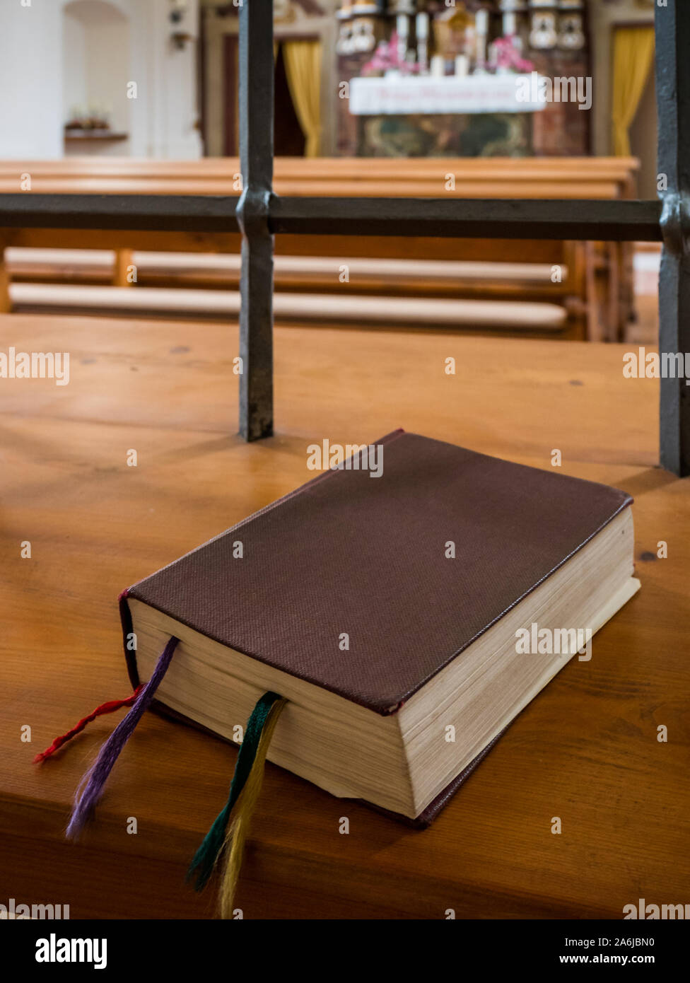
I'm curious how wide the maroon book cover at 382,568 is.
Roughly 13.9 cm
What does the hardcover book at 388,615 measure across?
Roughly 13.5 cm
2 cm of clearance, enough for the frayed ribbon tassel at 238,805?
Yes
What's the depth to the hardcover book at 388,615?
Roughly 50.9 cm
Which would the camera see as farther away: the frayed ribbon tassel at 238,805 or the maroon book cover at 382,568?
The maroon book cover
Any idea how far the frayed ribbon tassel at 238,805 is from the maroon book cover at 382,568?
Roughly 11.7 cm
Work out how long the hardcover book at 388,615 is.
Roughly 19.6 cm
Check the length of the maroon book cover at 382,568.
Roughly 20.4 cm
